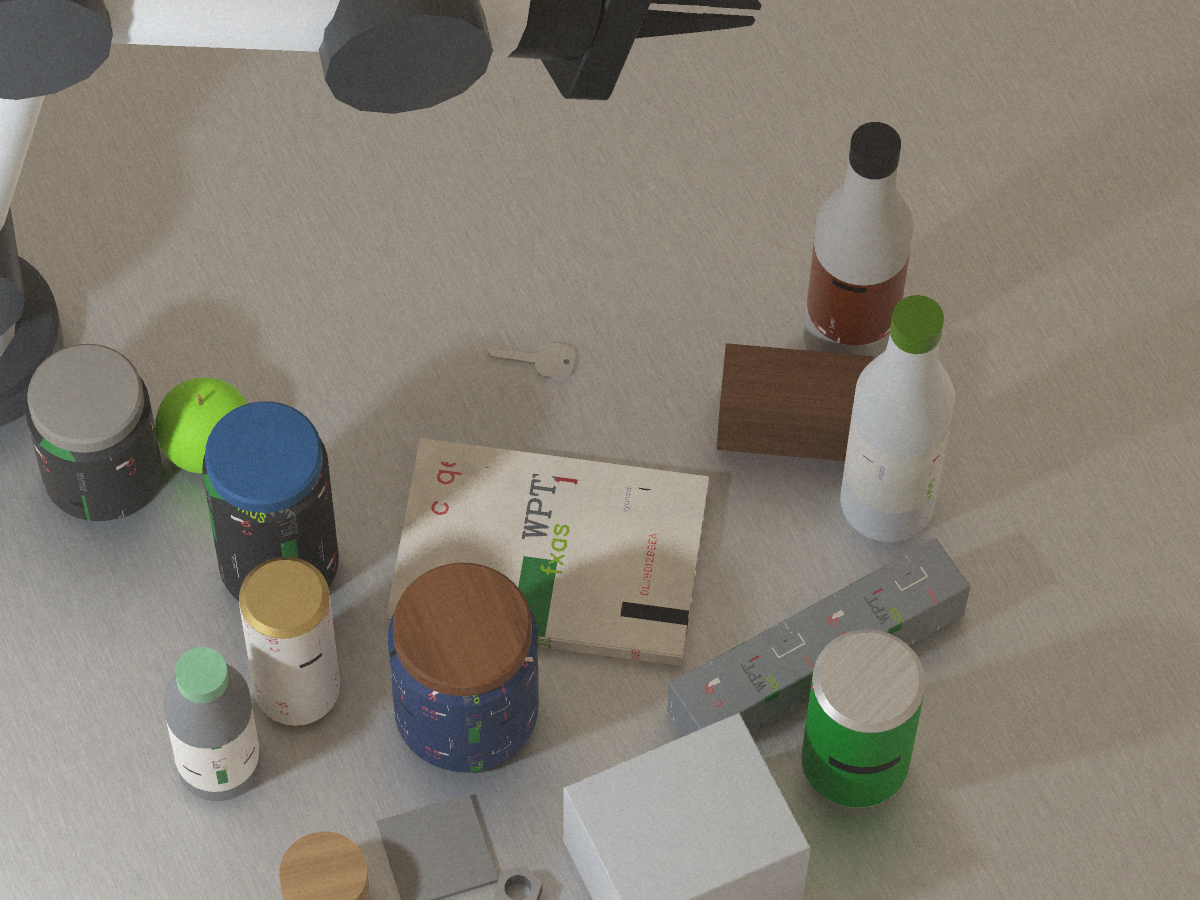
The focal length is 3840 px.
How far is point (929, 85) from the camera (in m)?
2.581
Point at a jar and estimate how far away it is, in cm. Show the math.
Location: (464, 667)
Edge pixels: (390, 668), (537, 666)
Size in the image = sqrt((537 - 390)**2 + (668 - 666)**2) = 147 px
Real size ~ 8.6 cm
Distance = focal length * real size / size in the image = 3840 * 8.6 / 147 = 224.7 cm
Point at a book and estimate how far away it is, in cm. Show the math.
Location: (563, 542)
Edge pixels: (402, 531), (695, 571)
Size in the image = sqrt((695 - 402)**2 + (571 - 531)**2) = 296 px
Real size ~ 18.4 cm
Distance = focal length * real size / size in the image = 3840 * 18.4 / 296 = 238.7 cm
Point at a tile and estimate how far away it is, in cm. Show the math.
Location: (437, 850)
Edge pixels: (390, 865), (483, 837)
Size in the image = sqrt((483 - 390)**2 + (865 - 837)**2) = 97 px
Real size ~ 5.8 cm
Distance = focal length * real size / size in the image = 3840 * 5.8 / 97 = 229.6 cm
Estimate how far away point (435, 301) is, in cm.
249.8
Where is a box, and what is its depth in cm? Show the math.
Location: (687, 824)
Edge pixels: (585, 884), (784, 799)
Size in the image = sqrt((784 - 585)**2 + (884 - 799)**2) = 216 px
Real size ~ 13.2 cm
Distance = focal length * real size / size in the image = 3840 * 13.2 / 216 = 234.7 cm
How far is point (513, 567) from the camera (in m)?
2.393
